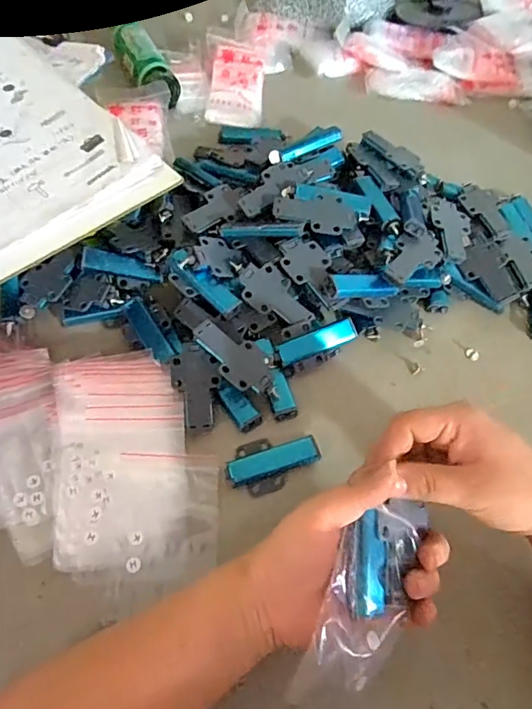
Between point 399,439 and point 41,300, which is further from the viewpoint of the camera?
point 41,300

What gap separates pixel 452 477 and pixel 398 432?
1.61 inches

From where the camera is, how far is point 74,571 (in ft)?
1.081

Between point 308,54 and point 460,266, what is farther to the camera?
point 308,54

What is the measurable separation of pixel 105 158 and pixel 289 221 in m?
0.168

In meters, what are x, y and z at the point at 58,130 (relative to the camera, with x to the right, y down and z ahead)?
(-0.172, -0.185, 0.388)

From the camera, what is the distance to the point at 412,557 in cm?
28.7

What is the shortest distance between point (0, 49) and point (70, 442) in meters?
0.373

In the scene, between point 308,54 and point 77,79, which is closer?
point 77,79

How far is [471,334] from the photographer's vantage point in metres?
0.461

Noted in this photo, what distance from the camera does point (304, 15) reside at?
2.274ft

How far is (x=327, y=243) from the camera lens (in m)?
0.447

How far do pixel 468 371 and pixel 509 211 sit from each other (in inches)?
8.42

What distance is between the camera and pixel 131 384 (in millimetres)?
394

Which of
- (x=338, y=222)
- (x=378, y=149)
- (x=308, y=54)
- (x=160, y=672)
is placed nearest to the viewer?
(x=160, y=672)

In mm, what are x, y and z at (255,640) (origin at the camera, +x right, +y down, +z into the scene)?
(-6, 167, 274)

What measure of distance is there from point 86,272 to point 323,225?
0.227m

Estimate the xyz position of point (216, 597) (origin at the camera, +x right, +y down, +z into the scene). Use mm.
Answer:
(-29, 143, 276)

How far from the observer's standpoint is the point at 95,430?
1.231ft

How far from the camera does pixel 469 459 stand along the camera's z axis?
0.938 ft

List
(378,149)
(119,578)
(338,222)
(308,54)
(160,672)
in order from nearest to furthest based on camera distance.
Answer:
(160,672) < (119,578) < (338,222) < (378,149) < (308,54)

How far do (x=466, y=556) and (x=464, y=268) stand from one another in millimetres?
271

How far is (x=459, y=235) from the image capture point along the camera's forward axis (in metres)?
0.468
